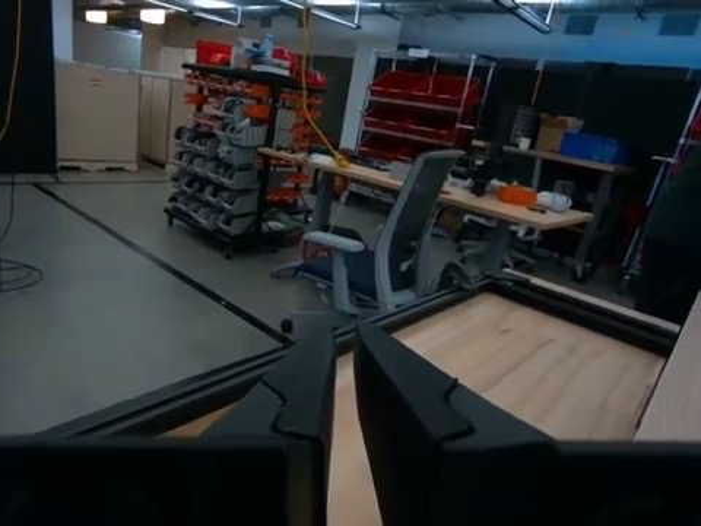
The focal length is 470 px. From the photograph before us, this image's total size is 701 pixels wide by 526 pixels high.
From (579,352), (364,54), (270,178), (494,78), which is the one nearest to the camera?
(579,352)

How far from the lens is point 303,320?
2.26m

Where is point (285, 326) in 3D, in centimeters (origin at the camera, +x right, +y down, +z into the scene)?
(-31.1, 30.0, 221.0)

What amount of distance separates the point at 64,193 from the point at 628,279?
4.56 metres

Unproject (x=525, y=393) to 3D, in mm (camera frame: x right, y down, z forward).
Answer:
(177, 134, 499)

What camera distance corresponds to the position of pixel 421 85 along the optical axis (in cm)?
425.9

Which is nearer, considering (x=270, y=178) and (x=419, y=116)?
(x=270, y=178)

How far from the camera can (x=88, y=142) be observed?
4328 mm

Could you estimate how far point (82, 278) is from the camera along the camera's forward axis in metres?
2.38

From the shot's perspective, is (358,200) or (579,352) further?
(358,200)

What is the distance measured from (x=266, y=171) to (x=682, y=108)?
9.935 feet

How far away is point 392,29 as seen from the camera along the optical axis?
5.08m

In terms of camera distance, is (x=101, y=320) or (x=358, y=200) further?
(x=358, y=200)

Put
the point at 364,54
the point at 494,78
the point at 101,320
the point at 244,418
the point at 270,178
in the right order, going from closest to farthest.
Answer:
1. the point at 244,418
2. the point at 101,320
3. the point at 270,178
4. the point at 494,78
5. the point at 364,54

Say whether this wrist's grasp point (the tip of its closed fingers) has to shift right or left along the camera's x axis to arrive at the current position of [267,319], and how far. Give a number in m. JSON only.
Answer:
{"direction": "left", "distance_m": 0.411}

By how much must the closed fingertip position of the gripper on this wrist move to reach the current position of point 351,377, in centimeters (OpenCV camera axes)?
(0.0, 8.9, 34.0)

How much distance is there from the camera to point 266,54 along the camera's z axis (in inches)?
115.78

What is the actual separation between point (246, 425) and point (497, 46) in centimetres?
549.3

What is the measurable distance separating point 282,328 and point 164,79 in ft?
12.07

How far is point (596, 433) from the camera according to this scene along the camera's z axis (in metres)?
0.46

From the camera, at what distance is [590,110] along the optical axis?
3856 millimetres

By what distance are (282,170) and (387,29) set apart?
8.973ft

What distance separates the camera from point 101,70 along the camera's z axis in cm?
424.2

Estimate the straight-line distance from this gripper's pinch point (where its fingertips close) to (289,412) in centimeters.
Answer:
4.8

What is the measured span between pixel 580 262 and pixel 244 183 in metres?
2.59

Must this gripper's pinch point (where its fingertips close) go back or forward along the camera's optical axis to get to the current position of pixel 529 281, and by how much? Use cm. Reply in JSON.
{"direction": "forward", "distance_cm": 72.1}

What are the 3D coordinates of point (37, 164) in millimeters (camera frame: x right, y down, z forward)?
(-2772, -874, 3923)
